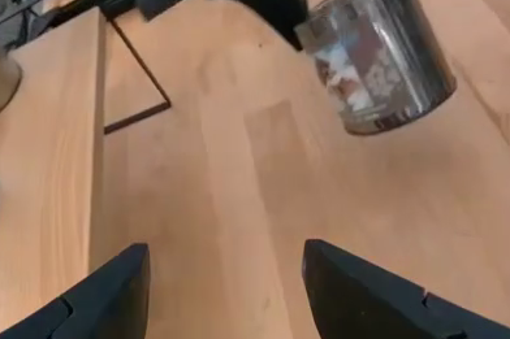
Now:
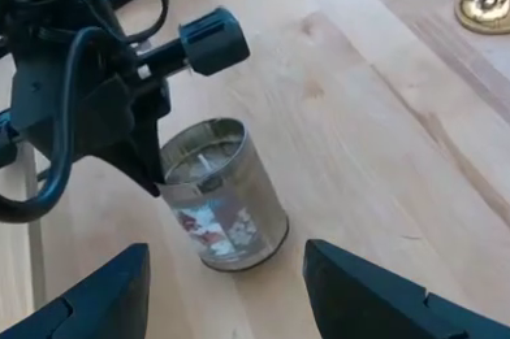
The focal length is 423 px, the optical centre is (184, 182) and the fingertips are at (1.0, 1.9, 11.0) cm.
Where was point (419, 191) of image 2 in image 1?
[479, 189]
